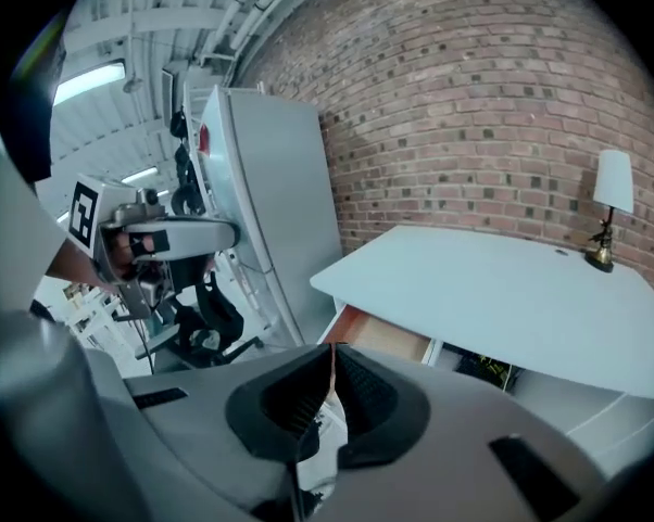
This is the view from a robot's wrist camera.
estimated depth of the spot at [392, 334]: 48.0 cm
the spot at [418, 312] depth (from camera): 28.5 cm
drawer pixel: [384, 338]
